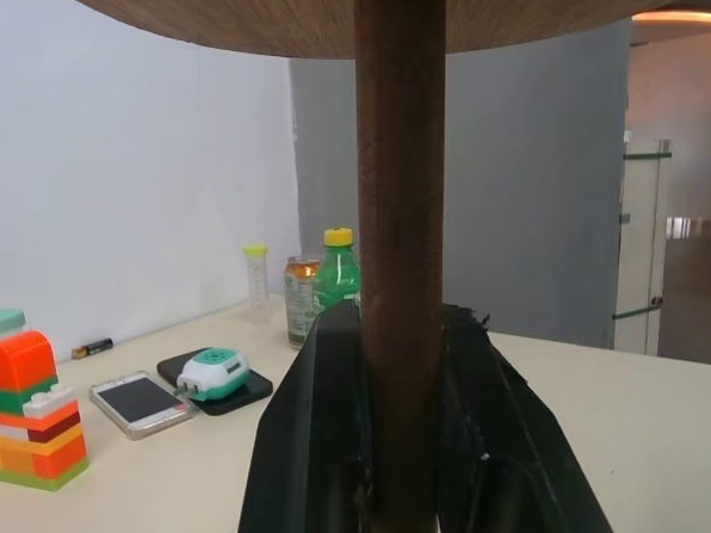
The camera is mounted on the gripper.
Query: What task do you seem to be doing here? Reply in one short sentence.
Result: I seem to be holding or handling a brown wooden object with a long pole and a wide round part.
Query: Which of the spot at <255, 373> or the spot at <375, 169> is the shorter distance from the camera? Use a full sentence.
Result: Of the spot at <255, 373> and the spot at <375, 169>, the shallower in depth is the spot at <375, 169>.
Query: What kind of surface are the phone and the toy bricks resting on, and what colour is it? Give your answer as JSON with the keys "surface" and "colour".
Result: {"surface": "tabletop", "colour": "cream"}
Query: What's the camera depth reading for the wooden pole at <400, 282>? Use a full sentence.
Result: The wooden pole at <400, 282> lies at roughly 6.7 cm from the camera.
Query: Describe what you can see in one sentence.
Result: A brown wooden pole with a wide round piece at its top stands in front of a dark gripper, with colourful toy bricks, a battery, a phone, a white and teal device on a black pad, a clear tube with a yellow cap, a can and a green bottle on the pale table behind.
